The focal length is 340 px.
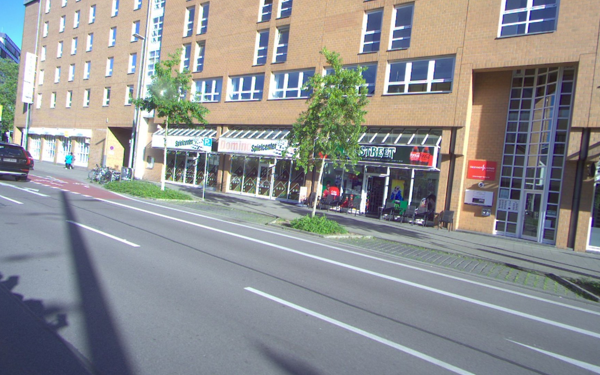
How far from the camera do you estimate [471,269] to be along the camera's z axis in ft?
29.6

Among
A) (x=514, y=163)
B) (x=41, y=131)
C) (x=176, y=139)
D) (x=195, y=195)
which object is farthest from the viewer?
(x=41, y=131)

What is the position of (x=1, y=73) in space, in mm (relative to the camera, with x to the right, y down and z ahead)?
(-65796, -24203, 77811)

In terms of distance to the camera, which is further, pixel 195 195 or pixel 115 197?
pixel 195 195

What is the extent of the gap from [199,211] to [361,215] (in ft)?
28.5

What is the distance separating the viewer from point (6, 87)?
7689 centimetres

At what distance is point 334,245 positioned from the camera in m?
10.4

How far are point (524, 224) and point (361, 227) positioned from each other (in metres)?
7.49

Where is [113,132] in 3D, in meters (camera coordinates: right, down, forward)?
(-17.90, -5.11, 33.48)

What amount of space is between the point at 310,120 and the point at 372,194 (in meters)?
10.2

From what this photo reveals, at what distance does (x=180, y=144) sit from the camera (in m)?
25.8

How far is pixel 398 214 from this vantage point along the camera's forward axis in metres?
17.6

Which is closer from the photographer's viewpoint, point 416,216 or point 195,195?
point 416,216

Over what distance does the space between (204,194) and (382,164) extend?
12.3 metres

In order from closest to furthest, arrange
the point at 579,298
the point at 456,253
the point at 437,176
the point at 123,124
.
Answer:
the point at 579,298
the point at 456,253
the point at 437,176
the point at 123,124

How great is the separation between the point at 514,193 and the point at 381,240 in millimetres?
10527

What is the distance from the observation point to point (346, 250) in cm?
966

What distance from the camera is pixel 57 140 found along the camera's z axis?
127 feet

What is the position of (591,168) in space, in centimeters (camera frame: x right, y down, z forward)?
(1138, -71, 1286)

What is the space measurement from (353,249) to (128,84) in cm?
2927

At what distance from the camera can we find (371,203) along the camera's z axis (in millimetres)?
20700

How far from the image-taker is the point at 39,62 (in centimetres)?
4244

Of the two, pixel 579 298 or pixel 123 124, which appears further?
pixel 123 124
